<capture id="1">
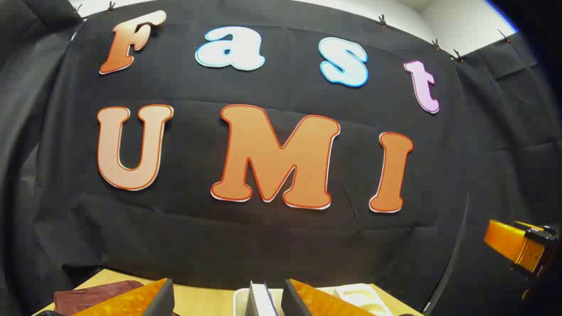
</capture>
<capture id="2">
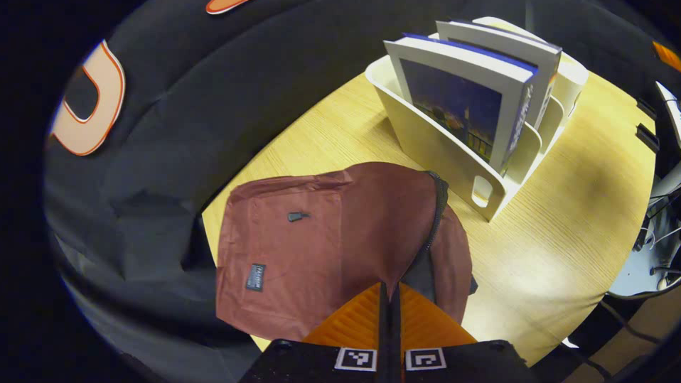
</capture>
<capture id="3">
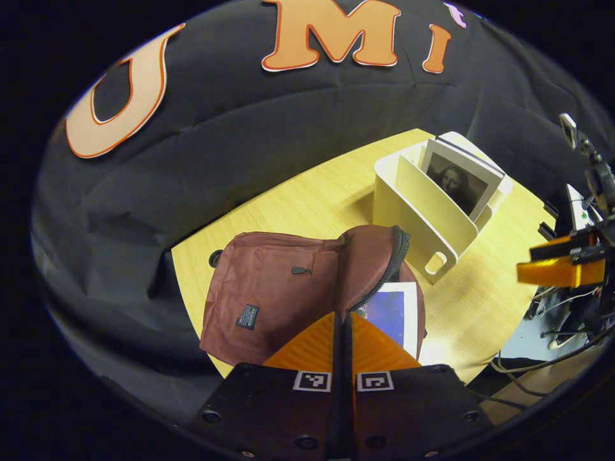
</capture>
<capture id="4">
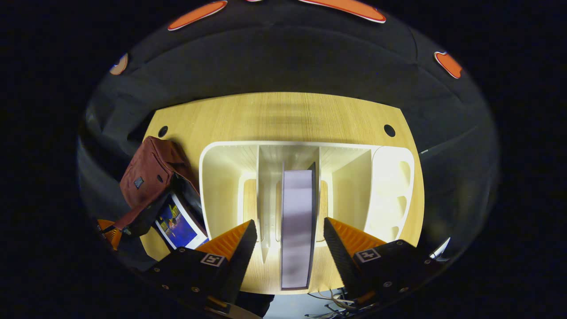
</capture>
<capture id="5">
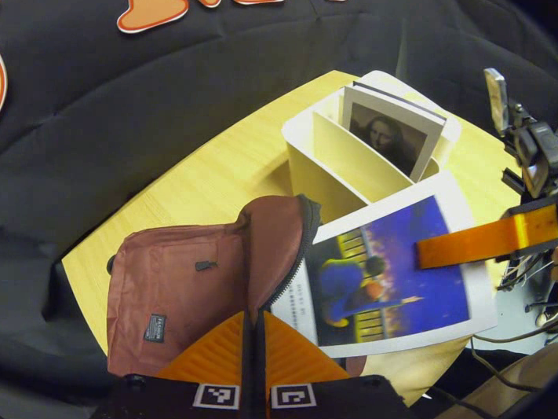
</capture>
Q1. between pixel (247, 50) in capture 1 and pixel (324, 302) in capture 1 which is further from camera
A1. pixel (247, 50) in capture 1

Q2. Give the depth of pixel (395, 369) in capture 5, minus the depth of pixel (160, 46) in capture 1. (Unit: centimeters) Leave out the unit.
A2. -37.8

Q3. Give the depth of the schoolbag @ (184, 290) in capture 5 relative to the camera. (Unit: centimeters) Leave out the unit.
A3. 32.9

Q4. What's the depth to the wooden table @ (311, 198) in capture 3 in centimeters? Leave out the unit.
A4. 55.8

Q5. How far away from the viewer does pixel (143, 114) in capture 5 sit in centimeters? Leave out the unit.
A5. 37.5

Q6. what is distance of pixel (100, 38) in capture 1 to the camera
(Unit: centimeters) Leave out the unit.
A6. 62.7

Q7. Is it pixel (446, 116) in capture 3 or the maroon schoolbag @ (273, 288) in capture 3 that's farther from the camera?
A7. pixel (446, 116) in capture 3

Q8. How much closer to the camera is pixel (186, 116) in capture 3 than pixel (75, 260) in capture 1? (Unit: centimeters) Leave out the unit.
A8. 21.0

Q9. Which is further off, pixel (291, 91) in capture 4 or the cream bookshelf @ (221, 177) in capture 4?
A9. pixel (291, 91) in capture 4

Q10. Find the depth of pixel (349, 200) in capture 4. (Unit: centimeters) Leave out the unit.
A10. 26.0

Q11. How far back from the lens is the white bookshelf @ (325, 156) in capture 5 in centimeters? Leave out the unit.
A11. 46.1

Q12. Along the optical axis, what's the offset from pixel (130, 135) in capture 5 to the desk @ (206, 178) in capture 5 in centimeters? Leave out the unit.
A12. 15.6

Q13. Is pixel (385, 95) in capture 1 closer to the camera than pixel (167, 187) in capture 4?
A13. no

